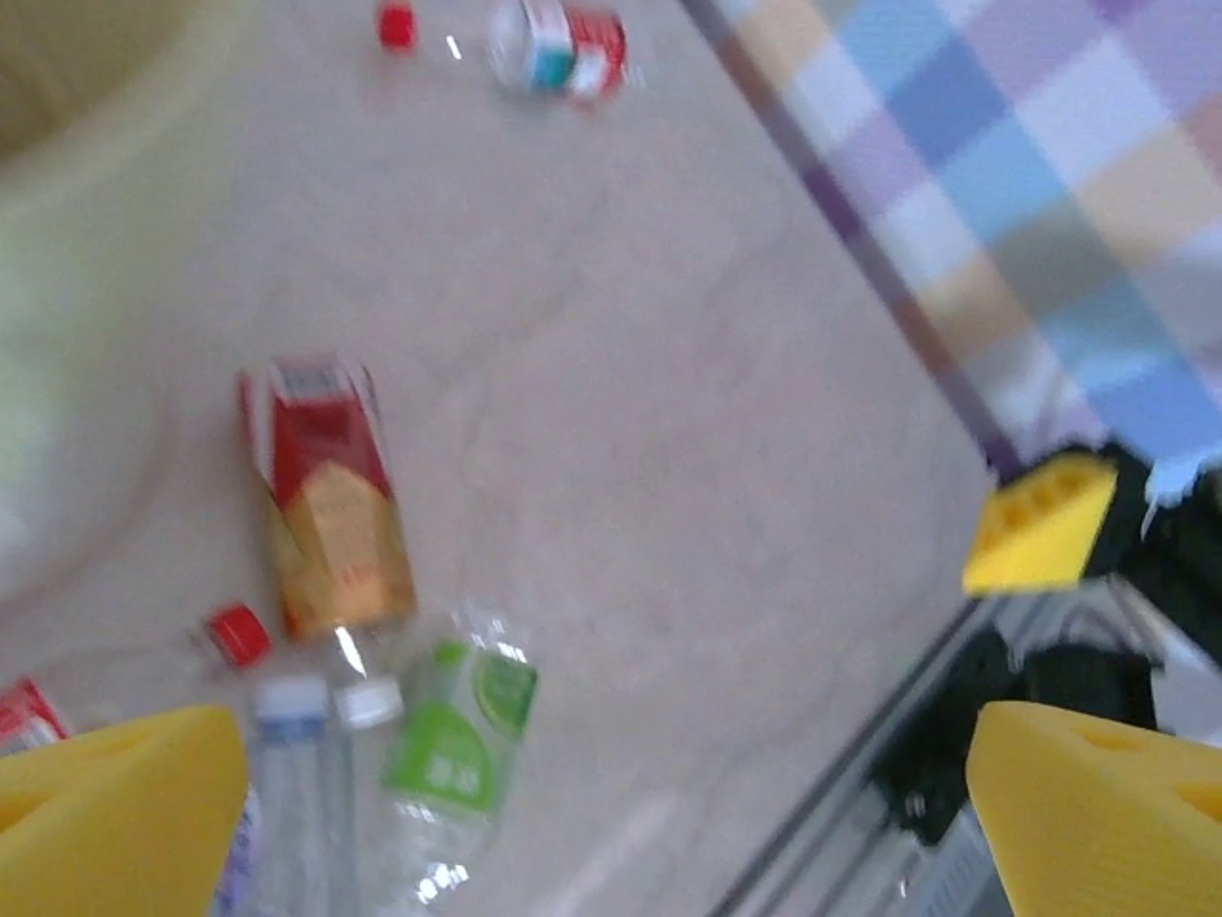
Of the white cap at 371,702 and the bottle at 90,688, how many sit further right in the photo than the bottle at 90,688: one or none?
one

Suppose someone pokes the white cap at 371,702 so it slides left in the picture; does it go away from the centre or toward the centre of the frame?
away from the centre

